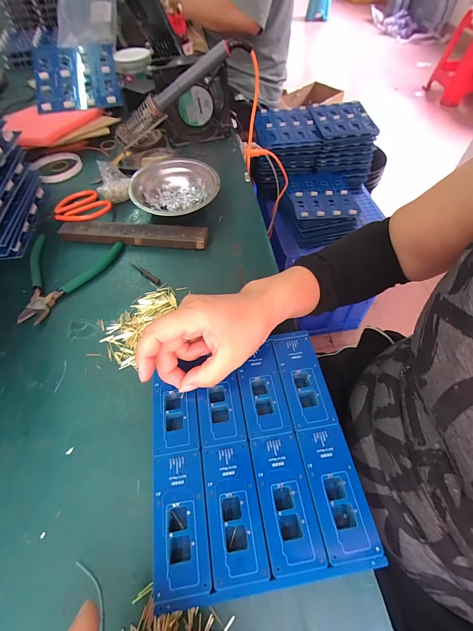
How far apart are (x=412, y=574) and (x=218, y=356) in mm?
275

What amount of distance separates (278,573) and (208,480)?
75mm

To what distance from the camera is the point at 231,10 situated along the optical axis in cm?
82.7

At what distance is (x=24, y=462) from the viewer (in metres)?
0.254

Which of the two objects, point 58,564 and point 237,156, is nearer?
point 58,564

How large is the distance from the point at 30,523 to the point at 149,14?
0.842m

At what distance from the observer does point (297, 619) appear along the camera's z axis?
7.87 inches

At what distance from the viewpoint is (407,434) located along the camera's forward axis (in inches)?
10.51

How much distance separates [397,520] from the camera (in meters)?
0.272

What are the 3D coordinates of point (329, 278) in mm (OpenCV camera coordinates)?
(98, -39, 306)

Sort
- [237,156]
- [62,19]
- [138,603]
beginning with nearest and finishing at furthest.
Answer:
1. [138,603]
2. [237,156]
3. [62,19]

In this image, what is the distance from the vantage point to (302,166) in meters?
0.900

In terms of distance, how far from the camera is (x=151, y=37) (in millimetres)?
652

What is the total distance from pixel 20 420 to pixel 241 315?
0.234m

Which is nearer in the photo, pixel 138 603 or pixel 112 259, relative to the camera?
pixel 138 603

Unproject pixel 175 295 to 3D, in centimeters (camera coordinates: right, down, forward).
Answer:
(-7.5, -2.4, 35.7)

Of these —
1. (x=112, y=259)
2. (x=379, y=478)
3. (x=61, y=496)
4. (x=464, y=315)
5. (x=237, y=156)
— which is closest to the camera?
(x=464, y=315)

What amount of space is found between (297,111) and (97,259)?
2.858 feet

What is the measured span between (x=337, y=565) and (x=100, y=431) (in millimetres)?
218

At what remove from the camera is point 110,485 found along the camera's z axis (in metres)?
0.244

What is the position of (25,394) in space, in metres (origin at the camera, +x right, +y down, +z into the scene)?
(-0.212, 0.079, 0.291)

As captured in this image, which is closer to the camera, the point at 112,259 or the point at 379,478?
the point at 379,478

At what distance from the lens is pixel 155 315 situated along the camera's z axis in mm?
340
